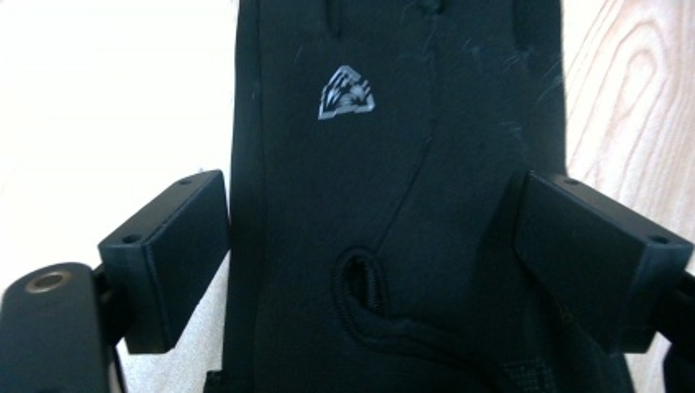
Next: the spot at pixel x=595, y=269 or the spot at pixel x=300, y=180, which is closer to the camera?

The spot at pixel x=595, y=269 is closer to the camera.

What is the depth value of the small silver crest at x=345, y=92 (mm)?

110 millimetres.

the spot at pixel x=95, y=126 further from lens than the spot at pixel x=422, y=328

Yes.

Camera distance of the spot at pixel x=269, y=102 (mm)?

Roughly 108 millimetres from the viewpoint.

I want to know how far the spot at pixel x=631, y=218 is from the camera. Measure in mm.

Around 71 millimetres.

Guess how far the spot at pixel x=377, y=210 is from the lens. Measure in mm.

Roughly 101 millimetres from the viewpoint.

